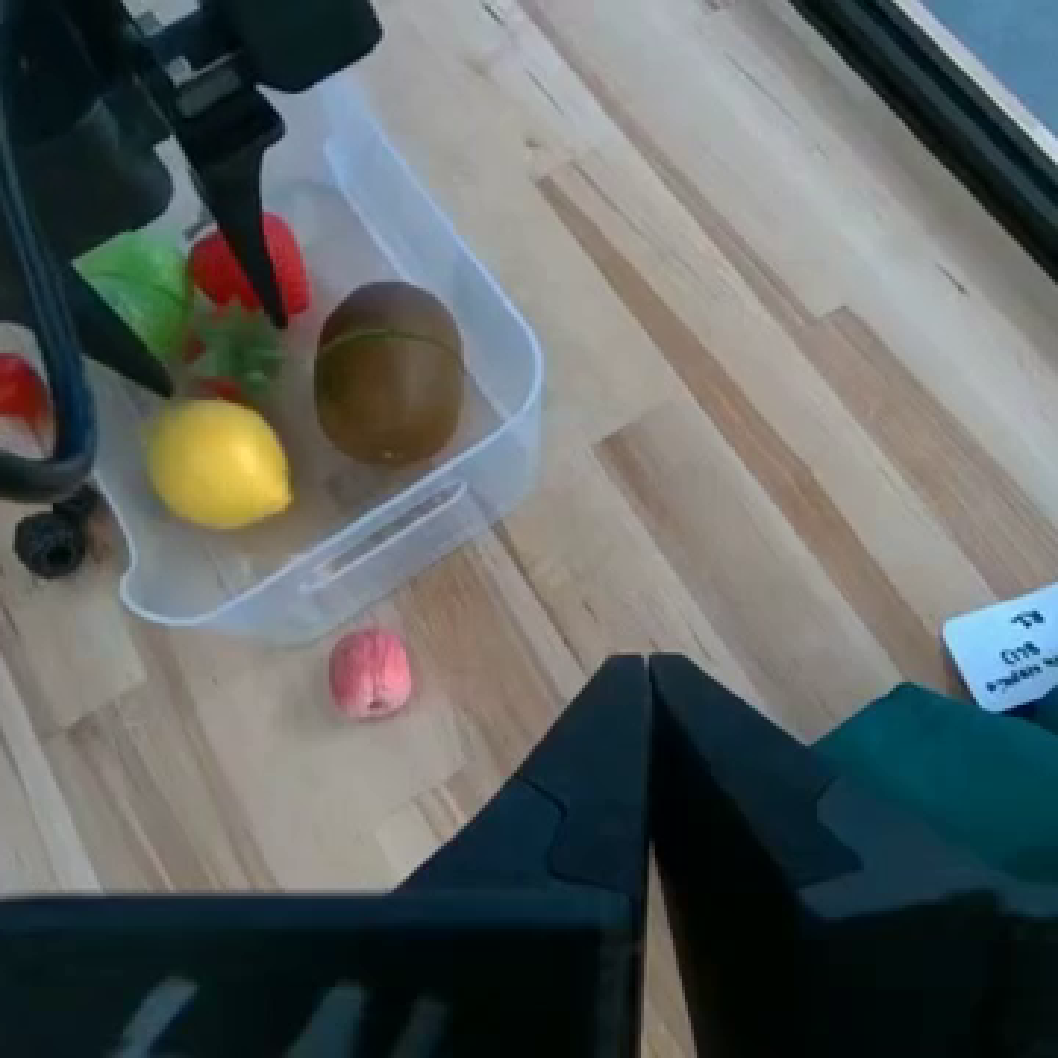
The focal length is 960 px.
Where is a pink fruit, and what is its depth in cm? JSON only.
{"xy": [374, 674], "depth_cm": 32.7}
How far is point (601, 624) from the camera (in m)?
0.343
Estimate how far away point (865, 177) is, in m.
0.397
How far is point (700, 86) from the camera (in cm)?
41.8
